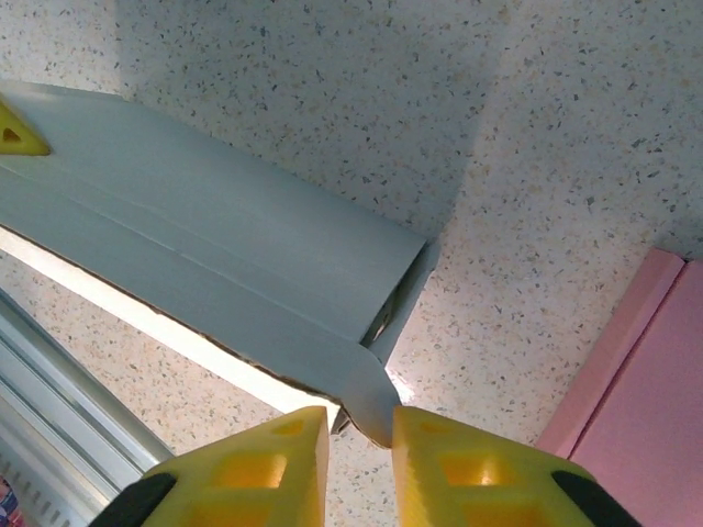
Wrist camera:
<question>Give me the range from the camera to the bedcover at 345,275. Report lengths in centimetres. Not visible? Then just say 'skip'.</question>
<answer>skip</answer>
<question>Point to any box. Not visible? Then just say 'skip'.</question>
<answer>221,253</answer>
<question>Camera-to-spot at pixel 93,59 range, in centimetres?</question>
<answer>around 25.9 centimetres</answer>
